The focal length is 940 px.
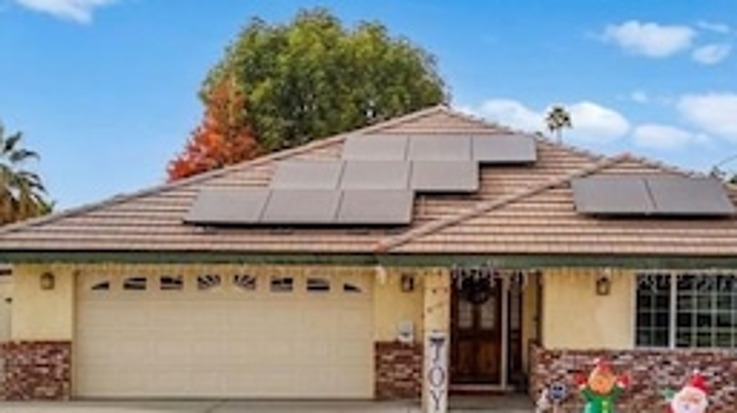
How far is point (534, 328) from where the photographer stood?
16826mm

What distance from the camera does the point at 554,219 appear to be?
1505cm

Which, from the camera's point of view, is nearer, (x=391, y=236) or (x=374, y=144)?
(x=391, y=236)

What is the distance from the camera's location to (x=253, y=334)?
16404 mm

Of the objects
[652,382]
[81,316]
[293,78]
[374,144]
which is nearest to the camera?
[652,382]

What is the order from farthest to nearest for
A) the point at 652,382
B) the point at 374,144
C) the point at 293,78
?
the point at 293,78, the point at 374,144, the point at 652,382

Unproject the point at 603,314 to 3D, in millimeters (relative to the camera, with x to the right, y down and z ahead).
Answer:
(3694, 1683, 14352)

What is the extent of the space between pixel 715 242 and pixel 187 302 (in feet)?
29.0

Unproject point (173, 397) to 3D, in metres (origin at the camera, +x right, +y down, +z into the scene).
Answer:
(-3.31, 3.30, 16.35)

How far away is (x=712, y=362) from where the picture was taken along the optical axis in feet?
45.5

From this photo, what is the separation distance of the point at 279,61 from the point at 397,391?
938 inches

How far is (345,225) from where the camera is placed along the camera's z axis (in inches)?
643

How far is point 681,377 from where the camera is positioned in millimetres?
13902

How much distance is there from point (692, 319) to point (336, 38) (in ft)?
86.0

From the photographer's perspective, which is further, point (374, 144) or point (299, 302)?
point (374, 144)

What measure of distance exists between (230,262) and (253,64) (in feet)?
79.0

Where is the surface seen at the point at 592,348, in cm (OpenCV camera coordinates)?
(351, 222, 1429)

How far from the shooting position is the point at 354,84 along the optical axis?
3795 cm

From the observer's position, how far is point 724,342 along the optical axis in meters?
14.1

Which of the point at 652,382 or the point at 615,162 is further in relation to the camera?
the point at 615,162

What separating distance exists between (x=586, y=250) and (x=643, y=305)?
54.6 inches

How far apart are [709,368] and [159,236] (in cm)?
922

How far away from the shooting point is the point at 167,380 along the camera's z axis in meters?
16.4
